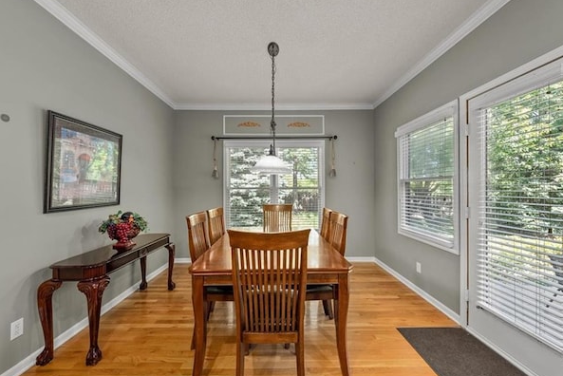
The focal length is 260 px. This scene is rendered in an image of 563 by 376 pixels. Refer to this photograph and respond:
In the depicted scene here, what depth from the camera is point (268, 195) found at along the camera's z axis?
179 inches

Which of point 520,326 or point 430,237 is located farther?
point 430,237

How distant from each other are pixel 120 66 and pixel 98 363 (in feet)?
9.44

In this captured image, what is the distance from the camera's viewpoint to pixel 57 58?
2127 mm

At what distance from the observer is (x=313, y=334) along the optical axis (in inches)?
90.3

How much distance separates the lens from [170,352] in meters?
2.06

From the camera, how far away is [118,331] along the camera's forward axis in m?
2.35

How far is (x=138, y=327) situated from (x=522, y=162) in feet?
11.1

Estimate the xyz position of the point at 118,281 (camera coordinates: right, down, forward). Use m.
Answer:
(-1.84, 1.05, 2.96)

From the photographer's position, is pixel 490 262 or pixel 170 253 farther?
pixel 170 253

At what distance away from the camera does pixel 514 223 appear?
6.29 feet

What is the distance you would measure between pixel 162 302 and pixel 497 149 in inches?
138

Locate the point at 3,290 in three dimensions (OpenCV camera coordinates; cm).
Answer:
(-179, 66, 169)

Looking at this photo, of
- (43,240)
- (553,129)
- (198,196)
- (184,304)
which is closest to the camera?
(553,129)

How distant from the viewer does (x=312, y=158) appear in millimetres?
4567

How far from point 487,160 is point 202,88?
11.3 feet

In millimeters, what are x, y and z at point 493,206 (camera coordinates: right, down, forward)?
(1680, 147, 2119)

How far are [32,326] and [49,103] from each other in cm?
165

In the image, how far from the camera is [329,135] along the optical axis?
454 centimetres

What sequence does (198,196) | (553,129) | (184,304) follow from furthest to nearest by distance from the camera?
(198,196) → (184,304) → (553,129)

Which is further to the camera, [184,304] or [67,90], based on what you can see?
[184,304]

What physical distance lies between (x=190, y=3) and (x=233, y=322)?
9.07ft

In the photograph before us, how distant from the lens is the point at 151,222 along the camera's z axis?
369cm
